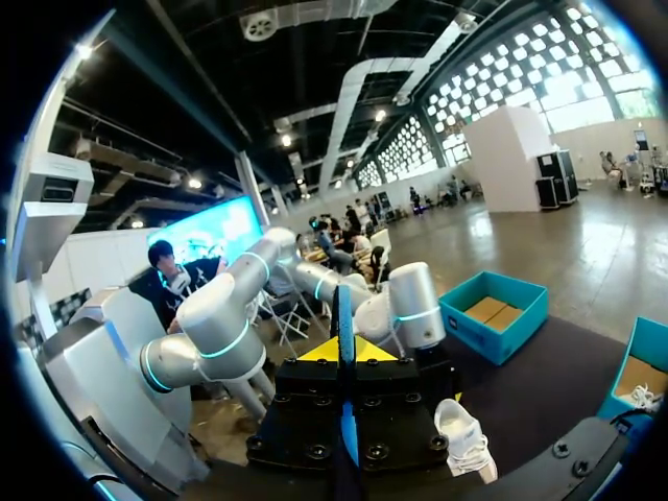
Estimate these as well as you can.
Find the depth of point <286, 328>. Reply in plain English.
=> Point <286, 328> appears at a camera distance of 3.03 m.
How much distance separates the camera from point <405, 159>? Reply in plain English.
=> In this image, the depth of point <405, 159> is roughly 7.71 m.
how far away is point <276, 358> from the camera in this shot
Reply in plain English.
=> Point <276, 358> lies at roughly 2.51 m from the camera.
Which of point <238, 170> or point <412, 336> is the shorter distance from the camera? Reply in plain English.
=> Between point <238, 170> and point <412, 336>, the one more in the foreground is point <412, 336>.
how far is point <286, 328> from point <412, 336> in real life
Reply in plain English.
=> In the real scene, point <412, 336> and point <286, 328> are separated by 2.93 m, point to point.
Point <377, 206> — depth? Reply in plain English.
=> From where the picture was taken, point <377, 206> is about 7.87 m away.
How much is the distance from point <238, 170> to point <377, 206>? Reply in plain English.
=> Point <238, 170> and point <377, 206> are 4.98 m apart.
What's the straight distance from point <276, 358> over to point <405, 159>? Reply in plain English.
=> A string stretched from point <276, 358> to point <405, 159> would measure 7.91 m.
